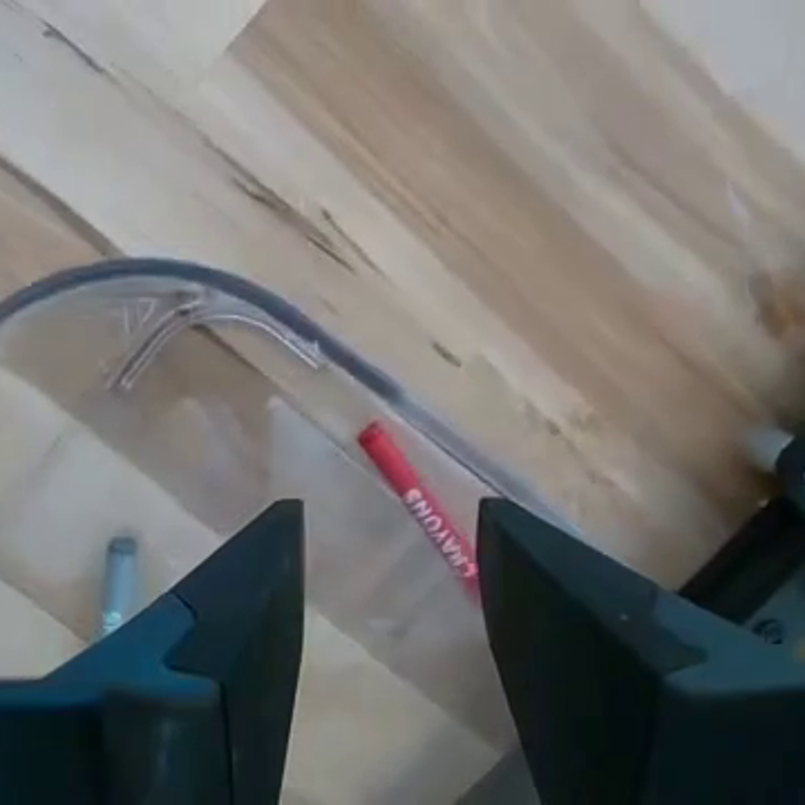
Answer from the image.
in-plane offset from the tool axis to the red stick seen at (448, 540) ... 0.024 m to the right; 0.059 m down
axial distance tip to the red stick seen at (448, 540) ... 0.095 m
